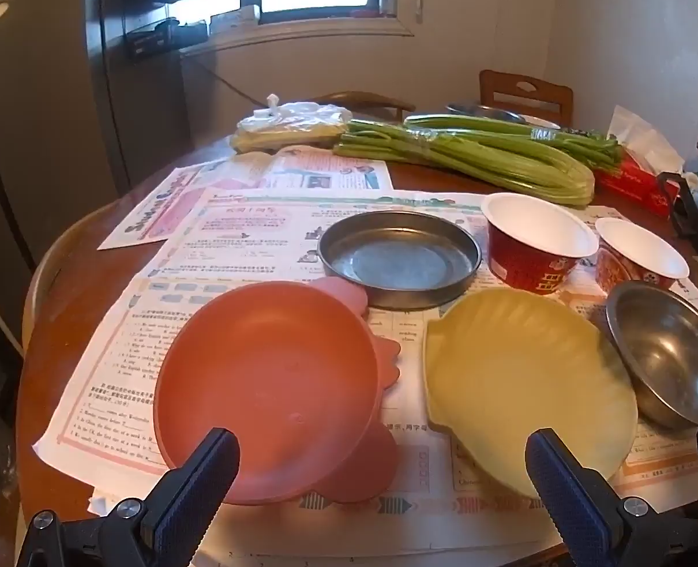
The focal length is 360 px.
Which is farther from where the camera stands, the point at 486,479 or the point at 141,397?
the point at 141,397

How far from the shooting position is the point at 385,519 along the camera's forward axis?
146 mm

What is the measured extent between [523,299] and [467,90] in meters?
1.431

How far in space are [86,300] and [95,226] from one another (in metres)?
0.201

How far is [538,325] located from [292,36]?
1.417 m

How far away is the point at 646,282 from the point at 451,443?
221mm

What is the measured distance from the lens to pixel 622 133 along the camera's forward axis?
448 millimetres

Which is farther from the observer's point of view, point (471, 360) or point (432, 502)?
point (471, 360)

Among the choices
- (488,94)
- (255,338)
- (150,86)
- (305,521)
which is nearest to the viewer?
(305,521)

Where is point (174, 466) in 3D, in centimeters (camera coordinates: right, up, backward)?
(-8.9, -8.6, -14.3)

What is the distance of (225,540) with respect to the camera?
0.138 meters

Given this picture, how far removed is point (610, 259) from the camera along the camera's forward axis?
25.7 cm

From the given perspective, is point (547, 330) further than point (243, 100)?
No

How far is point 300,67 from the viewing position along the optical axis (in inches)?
48.77

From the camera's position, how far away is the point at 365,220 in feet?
1.149

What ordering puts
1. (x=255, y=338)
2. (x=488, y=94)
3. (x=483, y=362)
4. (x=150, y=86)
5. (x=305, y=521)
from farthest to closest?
(x=488, y=94) > (x=150, y=86) > (x=255, y=338) > (x=483, y=362) > (x=305, y=521)

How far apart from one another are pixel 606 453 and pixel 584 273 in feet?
0.689

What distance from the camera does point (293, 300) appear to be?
0.246 meters

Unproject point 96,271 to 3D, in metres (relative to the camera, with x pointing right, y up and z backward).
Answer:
(-0.293, 0.024, -0.338)

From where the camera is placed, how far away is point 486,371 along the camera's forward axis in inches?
8.27

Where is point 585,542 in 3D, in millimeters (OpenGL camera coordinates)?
(54, -58, -52)

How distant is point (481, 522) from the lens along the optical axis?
14.0 cm

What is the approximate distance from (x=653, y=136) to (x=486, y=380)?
23.30 inches
